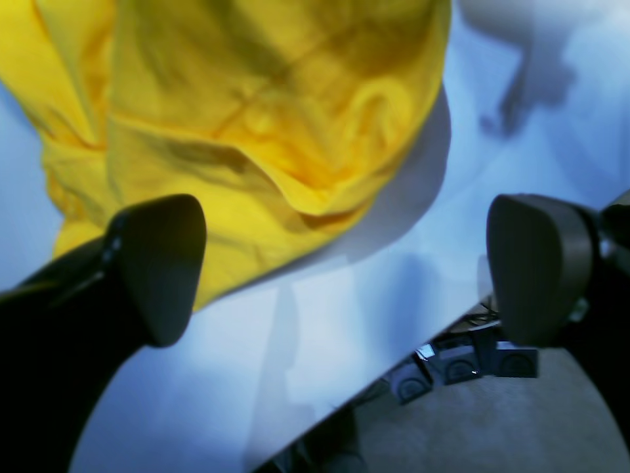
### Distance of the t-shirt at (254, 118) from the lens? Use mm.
174 mm

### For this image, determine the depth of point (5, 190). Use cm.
24.4 cm

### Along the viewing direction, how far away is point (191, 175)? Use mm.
188 mm

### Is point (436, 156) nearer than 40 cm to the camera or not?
Yep

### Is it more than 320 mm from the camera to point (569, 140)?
Nope

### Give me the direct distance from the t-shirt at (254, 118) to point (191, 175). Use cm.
4.4 cm

